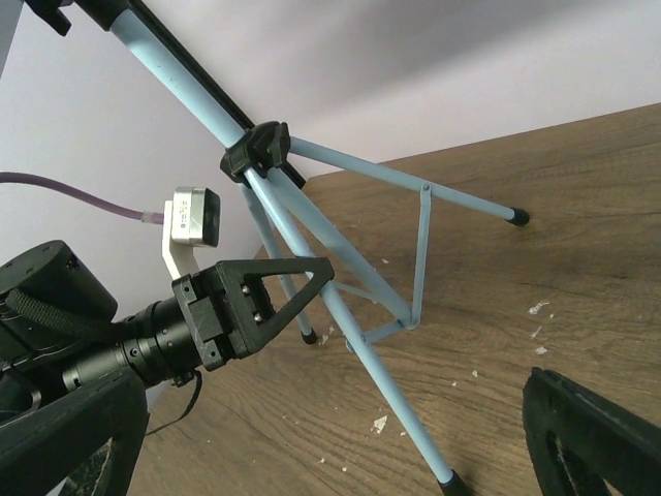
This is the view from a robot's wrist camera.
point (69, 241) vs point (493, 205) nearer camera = Point (493, 205)
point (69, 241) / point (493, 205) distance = 71.0 centimetres
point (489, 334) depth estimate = 40.6 centimetres
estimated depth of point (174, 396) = 72.0 centimetres
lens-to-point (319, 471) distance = 42.9 centimetres
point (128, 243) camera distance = 78.6 centimetres
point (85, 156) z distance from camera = 73.6 centimetres
